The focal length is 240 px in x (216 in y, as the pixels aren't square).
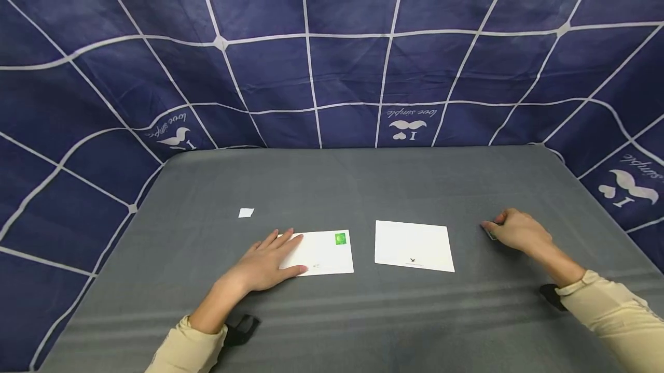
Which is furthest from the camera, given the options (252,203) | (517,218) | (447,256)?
(252,203)

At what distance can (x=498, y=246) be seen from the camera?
0.461m

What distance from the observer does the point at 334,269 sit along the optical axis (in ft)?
1.399

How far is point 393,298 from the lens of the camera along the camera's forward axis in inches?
15.57

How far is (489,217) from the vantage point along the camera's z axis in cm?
50.4

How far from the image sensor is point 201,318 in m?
0.302

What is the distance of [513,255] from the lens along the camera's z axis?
1.478 feet

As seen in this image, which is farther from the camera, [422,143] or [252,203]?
[422,143]

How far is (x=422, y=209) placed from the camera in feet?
1.685

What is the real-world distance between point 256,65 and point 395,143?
0.393 metres

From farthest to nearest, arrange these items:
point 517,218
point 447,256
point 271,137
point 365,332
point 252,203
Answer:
point 271,137, point 252,203, point 447,256, point 517,218, point 365,332

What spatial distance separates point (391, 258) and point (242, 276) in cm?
25.6

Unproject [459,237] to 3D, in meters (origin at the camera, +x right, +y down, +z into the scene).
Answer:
(0.242, 0.111, 0.469)

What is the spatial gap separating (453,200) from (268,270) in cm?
41.6

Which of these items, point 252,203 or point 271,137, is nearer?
point 252,203

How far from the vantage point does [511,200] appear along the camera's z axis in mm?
537

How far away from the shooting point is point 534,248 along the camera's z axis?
340mm

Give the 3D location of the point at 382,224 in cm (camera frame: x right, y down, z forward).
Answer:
(9.5, 8.6, 49.0)

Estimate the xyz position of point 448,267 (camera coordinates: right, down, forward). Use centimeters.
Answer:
(20.2, 16.1, 42.8)

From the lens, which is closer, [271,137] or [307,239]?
[307,239]

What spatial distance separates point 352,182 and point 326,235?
16.0cm

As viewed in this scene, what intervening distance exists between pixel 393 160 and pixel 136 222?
1.974 ft

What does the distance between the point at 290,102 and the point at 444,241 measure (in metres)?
0.457
